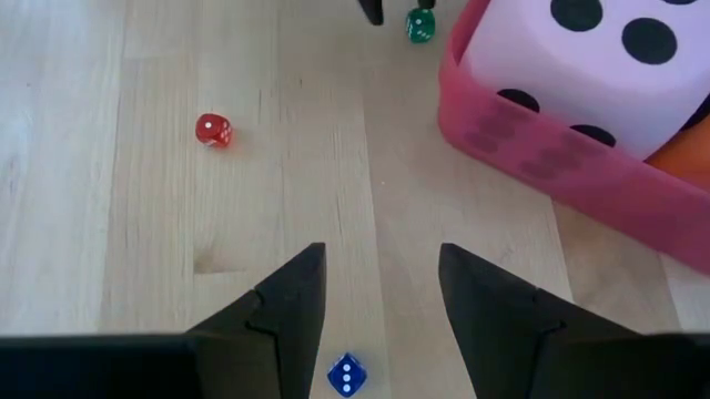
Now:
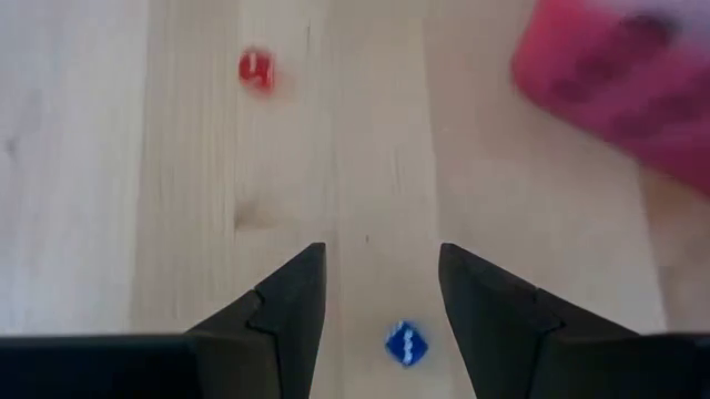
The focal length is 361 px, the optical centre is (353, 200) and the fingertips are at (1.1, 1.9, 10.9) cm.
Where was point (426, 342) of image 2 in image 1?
[365, 372]
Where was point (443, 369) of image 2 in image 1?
[384, 395]
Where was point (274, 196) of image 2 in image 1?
[229, 242]
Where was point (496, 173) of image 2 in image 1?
[429, 210]
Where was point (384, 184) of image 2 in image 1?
[328, 225]
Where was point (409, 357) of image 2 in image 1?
[348, 387]
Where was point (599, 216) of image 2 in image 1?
[520, 246]
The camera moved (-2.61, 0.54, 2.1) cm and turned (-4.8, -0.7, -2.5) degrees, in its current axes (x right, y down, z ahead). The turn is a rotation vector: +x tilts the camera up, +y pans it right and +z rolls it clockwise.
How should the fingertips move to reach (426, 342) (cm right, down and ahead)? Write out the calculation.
In image 1: (365, 372)
Lens distortion: small
Without the rotation = (365, 372) rotated by (4.8, 0.7, 2.5) degrees = (362, 337)
Parallax in x = 362 - 426 = -64 px
Pixels from centre = 362 - 353 = 9 px
Depth = (focal length * move right - pixels from centre * move ahead) / parallax = (361 * (-2.61) - 9 * 2.1) / (-64) = (-942.21 - 18.9) / (-64) = -961.11 / (-64) = 15.0 cm
Right of the camera = (x - centre x) * depth / focal length = (426 - 353) * 15.0 / 361 = 3.0 cm
Down from the camera = (y - centre y) * depth / focal length = (342 - 200) * 15.0 / 361 = 5.9 cm
Offset = (right, down, depth) - fingertips = (3.0, 5.9, 15.0) - (1.1, 1.9, 10.9) = (1.9, 4.0, 4.1) cm
Between the fingers? no
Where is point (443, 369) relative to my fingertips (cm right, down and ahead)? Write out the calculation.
In image 1: (384, 395)
Lens distortion: small
Without the rotation = (384, 395) rotated by (4.8, 0.7, 2.5) degrees = (380, 359)
Parallax in x = 380 - 443 = -63 px
Pixels from centre = 380 - 353 = 27 px
Depth = (focal length * move right - pixels from centre * move ahead) / parallax = (361 * (-2.61) - 27 * 2.1) / (-63) = (-942.21 - 56.7) / (-63) = -998.91 / (-63) = 15.9 cm
Right of the camera = (x - centre x) * depth / focal length = (443 - 353) * 15.9 / 361 = 4.0 cm
Down from the camera = (y - centre y) * depth / focal length = (369 - 200) * 15.9 / 361 = 7.4 cm
Offset = (right, down, depth) - fingertips = (4.0, 7.4, 15.9) - (1.1, 1.9, 10.9) = (2.9, 5.5, 5.0) cm
Between the fingers? no
